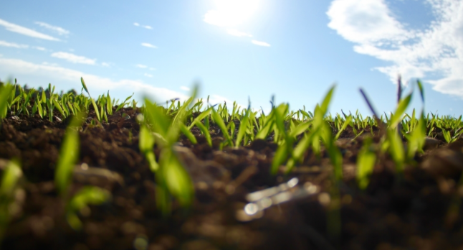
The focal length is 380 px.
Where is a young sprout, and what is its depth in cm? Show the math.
Position in the image: (67, 157)
Opposite edges: (61, 196), (77, 116)
Apparent size = sqrt((77 - 61)^2 + (196 - 116)^2) = 82 px
True size ≈ 4.5 cm
Depth = focal length * true size / apparent size = 380 * 4.5 / 82 = 20.9 cm
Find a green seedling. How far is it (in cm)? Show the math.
Position in the image: (168, 157)
Opposite edges: (162, 107), (169, 212)
Apparent size = sqrt((169 - 162)^2 + (212 - 107)^2) = 105 px
True size ≈ 6.0 cm
Depth = focal length * true size / apparent size = 380 * 6.0 / 105 = 21.7 cm
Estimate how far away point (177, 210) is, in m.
0.23
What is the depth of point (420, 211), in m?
0.22
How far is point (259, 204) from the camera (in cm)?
22.3
